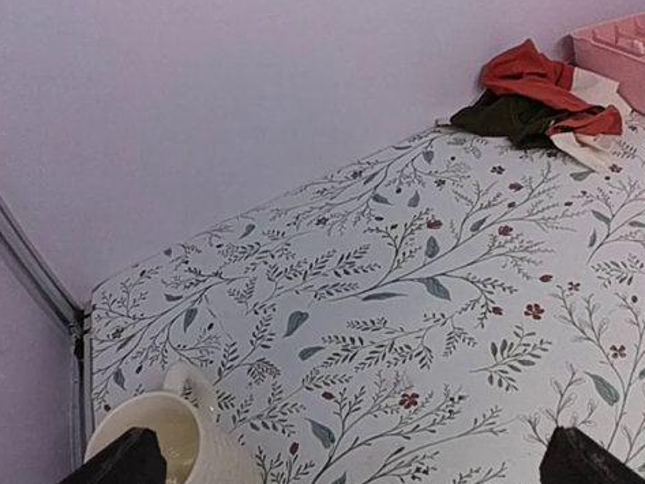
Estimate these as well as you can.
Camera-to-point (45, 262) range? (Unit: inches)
20.0 inches.
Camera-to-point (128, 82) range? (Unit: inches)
17.6 inches.
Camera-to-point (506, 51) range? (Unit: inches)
23.1 inches.
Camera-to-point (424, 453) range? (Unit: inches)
11.5 inches.
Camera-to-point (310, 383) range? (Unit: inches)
14.3 inches.
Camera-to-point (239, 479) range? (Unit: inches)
10.7 inches.
